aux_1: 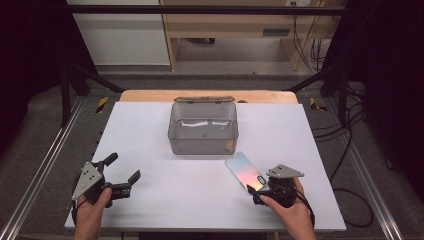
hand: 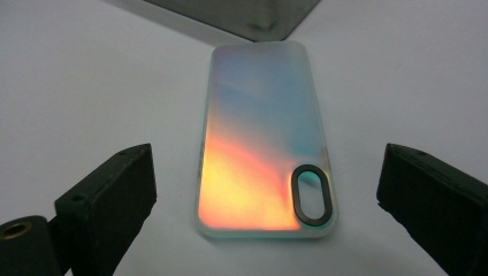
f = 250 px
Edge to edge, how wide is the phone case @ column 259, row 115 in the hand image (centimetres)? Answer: Approximately 7.8 centimeters
